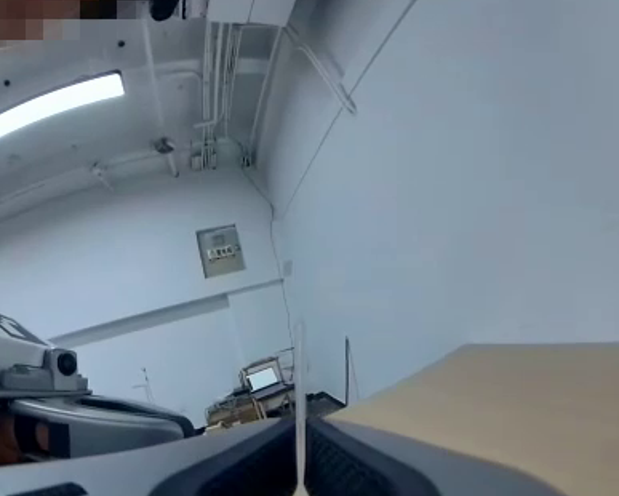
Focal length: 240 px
does the spot at pixel <275, 292> sit further than 100 cm away from the lens
Write 1 for yes and 0 for no.
1
does the spot at pixel <237, 330> sit further than 180 cm away from the lens
Write 1 for yes and 0 for no.
1
does the spot at pixel <306, 280> sit further than 100 cm away from the lens
Write 1 for yes and 0 for no.
1
does the spot at pixel <130, 215> sit further than 110 cm away from the lens
Write 1 for yes and 0 for no.
1
does the spot at pixel <343, 396> sit further than 120 cm away from the lens
Write 1 for yes and 0 for no.
1
